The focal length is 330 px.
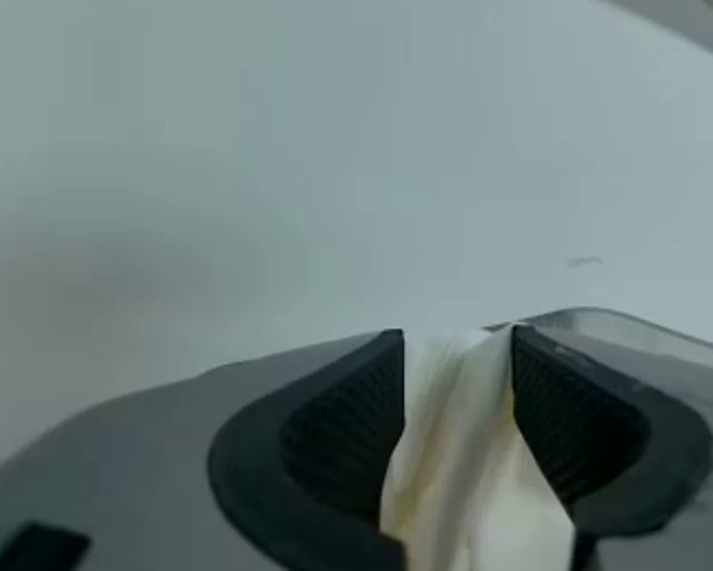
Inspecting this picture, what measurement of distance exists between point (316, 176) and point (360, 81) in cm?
7.5

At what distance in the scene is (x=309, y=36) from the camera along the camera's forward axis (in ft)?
0.63

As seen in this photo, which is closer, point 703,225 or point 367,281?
point 367,281

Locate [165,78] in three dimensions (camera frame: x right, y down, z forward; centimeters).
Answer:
(-13.5, -12.3, 19.0)

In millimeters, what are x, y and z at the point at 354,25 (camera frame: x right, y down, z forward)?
(-12, -179, 192)

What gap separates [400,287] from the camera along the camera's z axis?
254 millimetres

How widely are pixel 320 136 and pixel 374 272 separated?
10.2 centimetres

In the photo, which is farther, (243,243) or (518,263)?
(518,263)

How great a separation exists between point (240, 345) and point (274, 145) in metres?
0.14

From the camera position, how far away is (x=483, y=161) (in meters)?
0.23

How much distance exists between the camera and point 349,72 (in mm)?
203

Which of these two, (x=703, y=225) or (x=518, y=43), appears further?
(x=703, y=225)

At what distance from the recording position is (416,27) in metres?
0.20

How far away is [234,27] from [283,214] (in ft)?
0.43

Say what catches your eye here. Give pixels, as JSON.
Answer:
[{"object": "cream garment", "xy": [458, 498]}]

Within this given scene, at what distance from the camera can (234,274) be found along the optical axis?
0.769ft

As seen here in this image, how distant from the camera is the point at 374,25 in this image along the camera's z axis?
0.19m

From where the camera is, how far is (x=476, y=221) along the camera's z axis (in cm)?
24.9
